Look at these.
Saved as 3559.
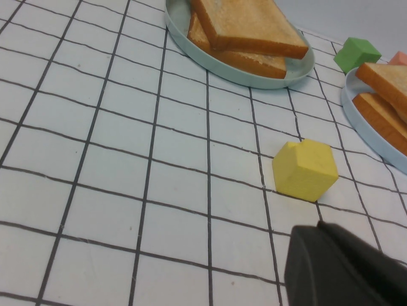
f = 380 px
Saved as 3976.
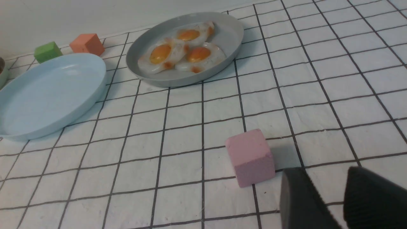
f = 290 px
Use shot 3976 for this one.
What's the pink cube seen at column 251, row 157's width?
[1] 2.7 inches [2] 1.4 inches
2

